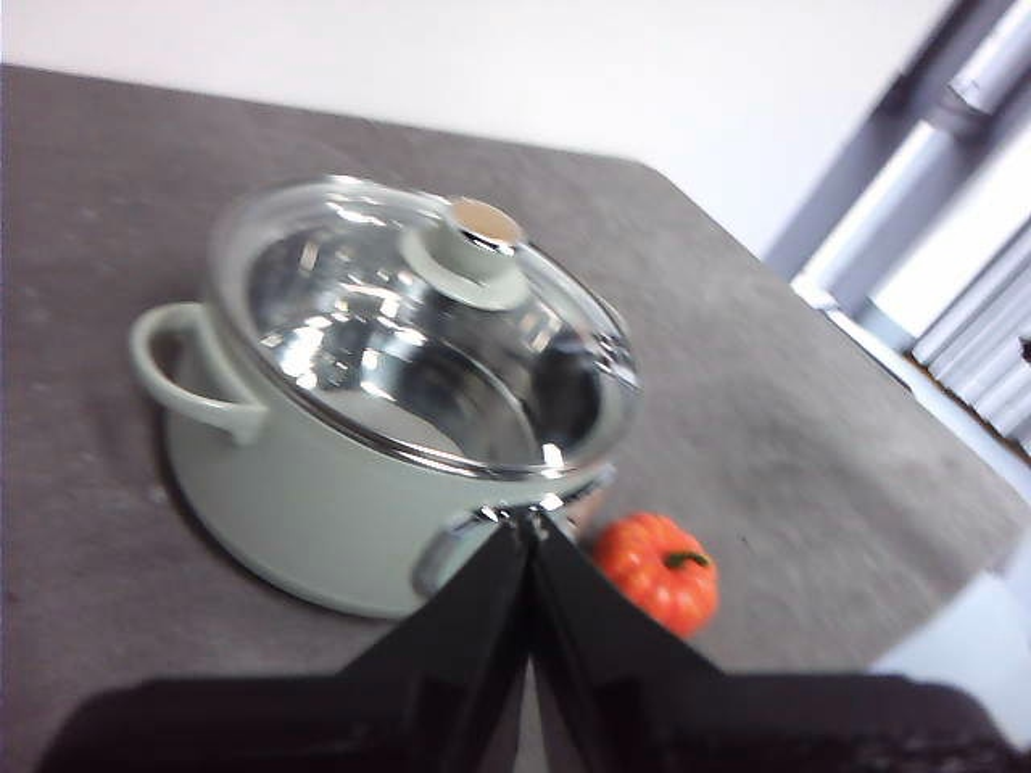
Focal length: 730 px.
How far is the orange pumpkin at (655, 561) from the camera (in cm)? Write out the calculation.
Real span ≈ 8.2 cm
Edge pixels: (615, 522), (711, 617)
Span in the image = √((711 − 615)² + (617 − 522)²) = 135 px
Distance from the camera = focal length × real span / span in the image = 730 × 8.2 / 135 = 44.3 cm
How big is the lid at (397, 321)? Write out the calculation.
Real span ≈ 24.0 cm
Edge pixels: (211, 280), (636, 374)
Span in the image = √((636 − 211)² + (374 − 280)²) = 435 px
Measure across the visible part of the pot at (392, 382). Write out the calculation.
Real span ≈ 21.6 cm
Edge pixels: (237, 556), (523, 235)
Span in the image = √((523 − 237)² + (556 − 235)²) = 430 px
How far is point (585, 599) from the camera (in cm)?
9.6
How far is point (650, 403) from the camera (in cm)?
68.6
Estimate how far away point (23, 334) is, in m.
0.452
